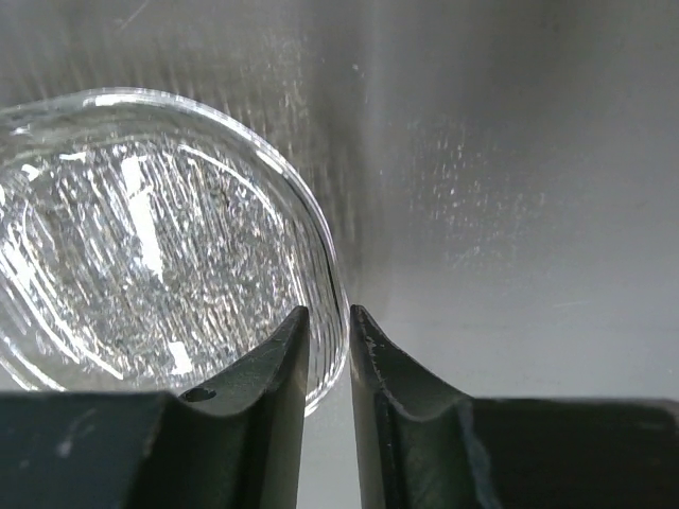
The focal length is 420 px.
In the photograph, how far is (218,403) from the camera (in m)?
0.067

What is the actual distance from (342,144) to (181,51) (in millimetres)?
57

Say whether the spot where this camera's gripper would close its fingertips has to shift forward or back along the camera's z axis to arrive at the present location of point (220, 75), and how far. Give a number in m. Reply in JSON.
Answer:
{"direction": "back", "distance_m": 0.018}

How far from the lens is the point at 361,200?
151 millimetres

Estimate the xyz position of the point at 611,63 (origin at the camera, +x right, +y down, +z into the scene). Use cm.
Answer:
(8.1, -5.8, 12.2)

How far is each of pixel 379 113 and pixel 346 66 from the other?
0.018 meters

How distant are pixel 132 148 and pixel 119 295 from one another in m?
0.064

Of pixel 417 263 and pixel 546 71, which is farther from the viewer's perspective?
pixel 417 263

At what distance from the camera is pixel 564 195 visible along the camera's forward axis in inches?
5.69

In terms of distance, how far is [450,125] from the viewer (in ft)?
0.442

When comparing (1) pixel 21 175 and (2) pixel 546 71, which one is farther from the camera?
(1) pixel 21 175

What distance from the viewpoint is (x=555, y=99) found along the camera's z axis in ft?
0.421

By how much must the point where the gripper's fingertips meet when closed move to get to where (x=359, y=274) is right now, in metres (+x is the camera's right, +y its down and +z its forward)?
(0.012, -0.014, 0.018)

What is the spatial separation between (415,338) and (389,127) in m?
0.093

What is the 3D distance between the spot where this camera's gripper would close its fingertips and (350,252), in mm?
27

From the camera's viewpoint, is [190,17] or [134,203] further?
[134,203]

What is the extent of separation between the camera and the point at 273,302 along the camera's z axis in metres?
0.171

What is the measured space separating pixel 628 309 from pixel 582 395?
52 millimetres

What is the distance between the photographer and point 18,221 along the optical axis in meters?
0.155

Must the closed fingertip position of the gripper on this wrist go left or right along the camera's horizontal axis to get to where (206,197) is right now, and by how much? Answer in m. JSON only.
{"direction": "left", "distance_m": 0.044}

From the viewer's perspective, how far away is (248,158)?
142 mm

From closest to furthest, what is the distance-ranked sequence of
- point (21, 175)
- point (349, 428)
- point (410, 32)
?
point (410, 32)
point (21, 175)
point (349, 428)

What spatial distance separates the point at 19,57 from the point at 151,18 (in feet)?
0.154

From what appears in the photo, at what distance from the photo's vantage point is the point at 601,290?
0.539 feet

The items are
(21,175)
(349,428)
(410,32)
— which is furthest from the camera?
(349,428)

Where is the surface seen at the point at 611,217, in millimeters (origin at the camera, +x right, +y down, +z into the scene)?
(98, -14, 148)

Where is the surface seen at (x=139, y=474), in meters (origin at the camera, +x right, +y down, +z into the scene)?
(-0.014, 0.016, 0.030)
